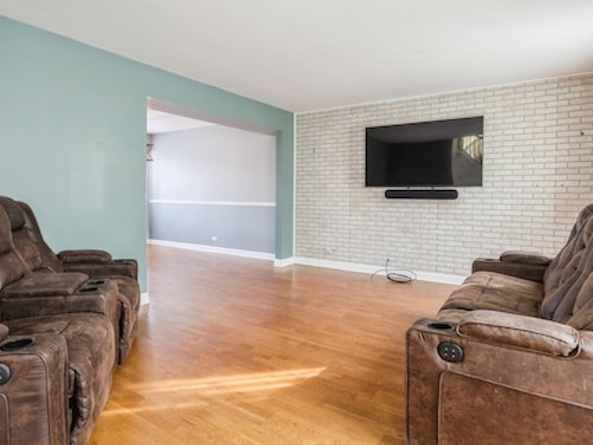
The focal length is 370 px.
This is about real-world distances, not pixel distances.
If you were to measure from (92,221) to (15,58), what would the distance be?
1383 millimetres

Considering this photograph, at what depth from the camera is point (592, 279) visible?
1.70 m

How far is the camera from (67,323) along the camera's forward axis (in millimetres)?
1817

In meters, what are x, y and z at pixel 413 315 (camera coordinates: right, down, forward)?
(1.09, 0.87, 3.65)

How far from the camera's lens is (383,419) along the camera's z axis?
6.45ft

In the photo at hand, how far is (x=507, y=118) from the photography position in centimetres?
448

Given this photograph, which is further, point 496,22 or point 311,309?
point 311,309

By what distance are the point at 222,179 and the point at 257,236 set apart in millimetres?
1304

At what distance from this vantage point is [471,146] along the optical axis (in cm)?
465

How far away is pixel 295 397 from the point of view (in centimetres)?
215

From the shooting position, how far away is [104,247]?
11.0 ft

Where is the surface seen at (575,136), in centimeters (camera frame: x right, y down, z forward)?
(299, -94, 419)

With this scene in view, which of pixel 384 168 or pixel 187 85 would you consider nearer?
pixel 187 85

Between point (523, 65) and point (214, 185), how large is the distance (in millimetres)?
5091

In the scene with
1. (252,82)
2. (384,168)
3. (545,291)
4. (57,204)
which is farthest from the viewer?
(384,168)

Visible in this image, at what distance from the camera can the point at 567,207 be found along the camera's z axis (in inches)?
169

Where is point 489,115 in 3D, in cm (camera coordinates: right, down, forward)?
(229, -129, 457)

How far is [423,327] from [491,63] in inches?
127

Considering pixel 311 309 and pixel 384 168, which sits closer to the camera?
pixel 311 309

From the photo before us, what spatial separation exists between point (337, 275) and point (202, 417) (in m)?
3.58

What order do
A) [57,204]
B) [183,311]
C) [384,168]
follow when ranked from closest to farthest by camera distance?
[57,204]
[183,311]
[384,168]

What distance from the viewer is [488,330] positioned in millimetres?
1436

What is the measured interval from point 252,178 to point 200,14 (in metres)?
4.10
